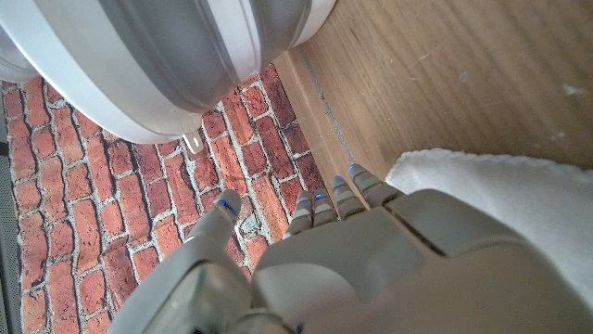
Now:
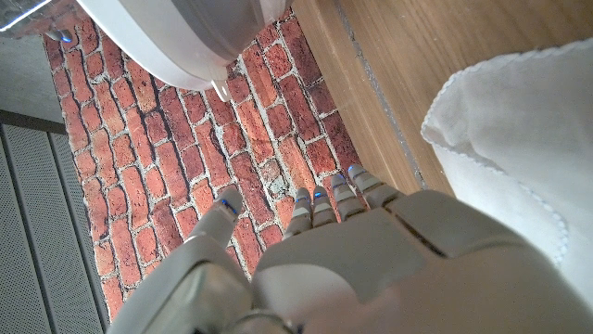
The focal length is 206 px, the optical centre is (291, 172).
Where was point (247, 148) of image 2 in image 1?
[220, 185]
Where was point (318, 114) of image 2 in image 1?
[292, 154]
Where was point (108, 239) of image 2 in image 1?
[43, 287]
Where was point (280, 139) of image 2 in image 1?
[254, 177]
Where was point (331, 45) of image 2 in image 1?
[304, 97]
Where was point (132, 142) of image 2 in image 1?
[91, 173]
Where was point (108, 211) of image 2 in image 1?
[48, 252]
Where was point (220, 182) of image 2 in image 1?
[187, 219]
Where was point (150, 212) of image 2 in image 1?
[102, 253]
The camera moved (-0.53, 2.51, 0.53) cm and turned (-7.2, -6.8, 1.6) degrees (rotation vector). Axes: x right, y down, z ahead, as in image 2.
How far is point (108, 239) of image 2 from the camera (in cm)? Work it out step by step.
In image 1: (43, 287)
Lens distortion: small, but non-square pixels can throw off triangulation
Estimated depth ~ 60.7 cm
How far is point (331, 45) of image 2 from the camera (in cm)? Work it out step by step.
In image 1: (304, 97)
Lens distortion: small, but non-square pixels can throw off triangulation
Estimated depth ~ 39.0 cm
